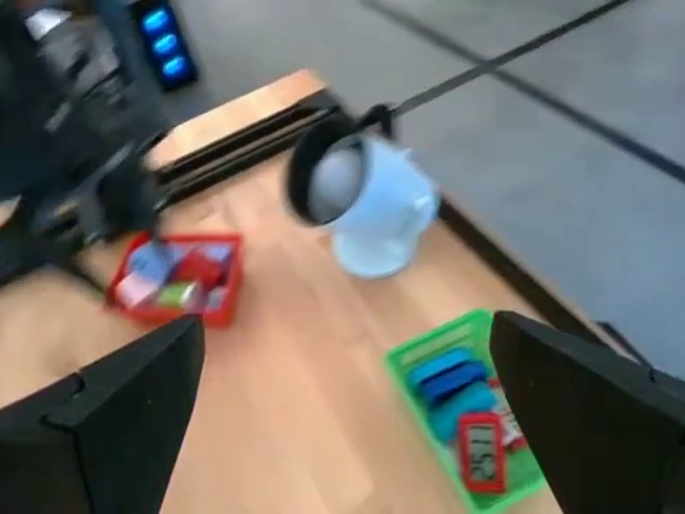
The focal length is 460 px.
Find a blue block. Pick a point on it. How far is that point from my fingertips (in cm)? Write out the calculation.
Where the fingertips would meet: pixel (354, 333), depth ≈ 10.9 cm
Blue block: pixel (474, 400), depth ≈ 41.0 cm
Ahead = object depth − fingertip depth = 41.0 − 10.9 = 30.1 cm
Right of the fingertips ≈ 13.6 cm
Down from the fingertips ≈ 11.2 cm
Straight-line distance = √(ahead² + right² + down²) = √(30.1² + 13.6² + 11.2²) = 34.9 cm
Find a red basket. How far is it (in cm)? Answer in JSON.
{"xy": [217, 321], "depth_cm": 53.2}
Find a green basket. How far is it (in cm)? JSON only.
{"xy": [464, 333], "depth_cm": 45.3}
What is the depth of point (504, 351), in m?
0.100
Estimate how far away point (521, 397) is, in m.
0.094
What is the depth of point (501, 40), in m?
2.332
